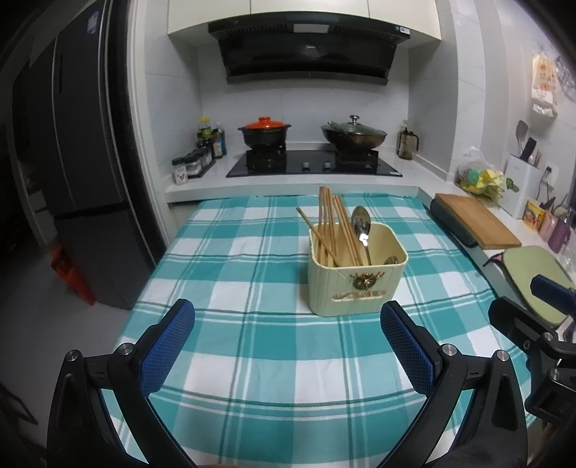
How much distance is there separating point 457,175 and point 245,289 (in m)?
1.030

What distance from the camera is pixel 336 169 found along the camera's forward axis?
879 millimetres

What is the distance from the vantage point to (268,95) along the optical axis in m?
1.063

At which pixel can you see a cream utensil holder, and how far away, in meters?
(356,279), 0.324 meters

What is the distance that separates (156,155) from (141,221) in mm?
282

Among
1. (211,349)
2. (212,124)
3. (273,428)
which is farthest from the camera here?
(212,124)

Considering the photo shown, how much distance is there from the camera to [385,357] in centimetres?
30.3

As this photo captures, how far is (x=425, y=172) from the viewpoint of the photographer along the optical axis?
3.000 ft

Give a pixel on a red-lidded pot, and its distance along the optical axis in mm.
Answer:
(264, 131), 877 mm

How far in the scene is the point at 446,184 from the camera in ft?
2.593

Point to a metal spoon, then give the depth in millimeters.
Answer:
(361, 224), 400 millimeters

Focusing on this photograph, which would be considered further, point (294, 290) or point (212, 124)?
point (212, 124)

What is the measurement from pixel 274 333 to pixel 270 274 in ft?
0.498

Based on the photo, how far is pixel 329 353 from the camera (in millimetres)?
322

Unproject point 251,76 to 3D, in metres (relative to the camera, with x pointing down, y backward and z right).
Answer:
(-0.854, -0.940, -0.181)

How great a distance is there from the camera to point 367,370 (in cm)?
29.0

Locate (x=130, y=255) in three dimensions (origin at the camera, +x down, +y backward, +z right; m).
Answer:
(0.082, -0.907, -0.769)

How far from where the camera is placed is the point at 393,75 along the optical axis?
940 mm

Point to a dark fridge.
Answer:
(72, 162)

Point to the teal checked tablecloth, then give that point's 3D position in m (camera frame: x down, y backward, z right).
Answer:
(251,273), at (0.077, -0.486, -0.076)

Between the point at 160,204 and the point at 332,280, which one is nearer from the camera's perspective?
the point at 332,280

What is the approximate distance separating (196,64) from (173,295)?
1.227m

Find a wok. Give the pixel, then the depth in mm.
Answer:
(355, 133), 815 mm
